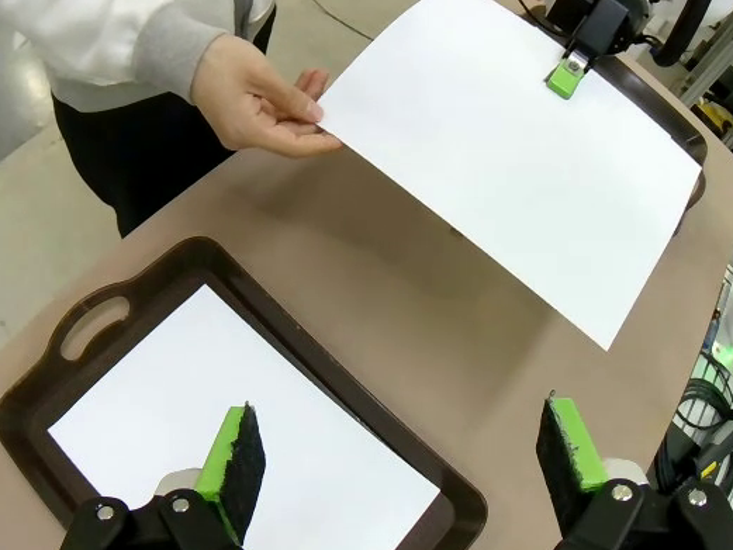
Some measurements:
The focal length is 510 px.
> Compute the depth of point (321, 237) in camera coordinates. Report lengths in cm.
about 53.0 centimeters
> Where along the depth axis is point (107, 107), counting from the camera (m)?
about 0.561 meters
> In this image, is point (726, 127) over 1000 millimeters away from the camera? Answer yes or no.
yes
